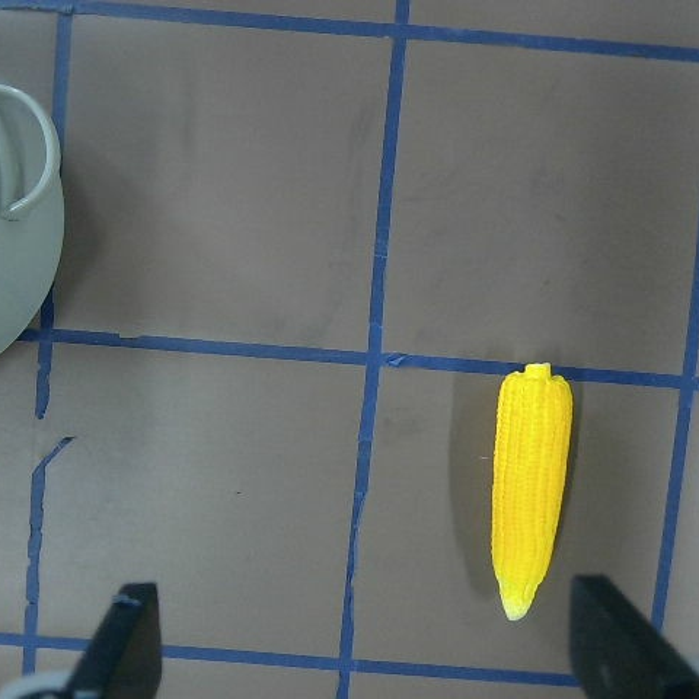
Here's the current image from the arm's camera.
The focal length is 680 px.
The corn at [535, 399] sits 32.9 cm from the gripper's fingertips.
